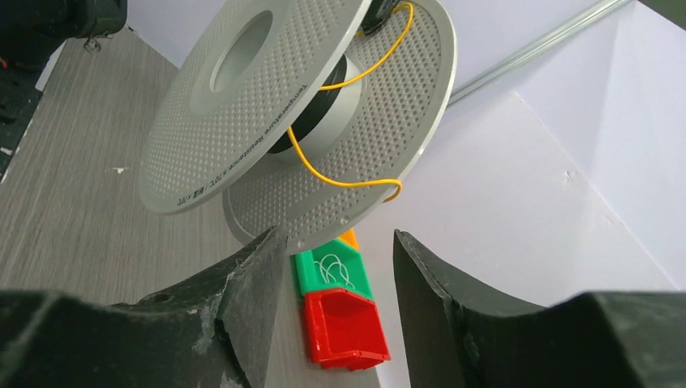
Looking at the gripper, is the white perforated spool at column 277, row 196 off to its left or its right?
left
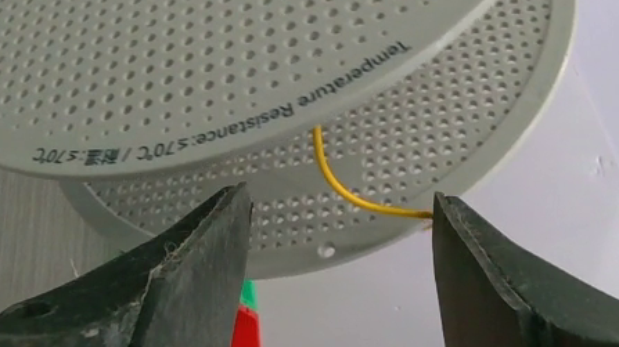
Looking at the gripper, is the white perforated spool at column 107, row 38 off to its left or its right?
left
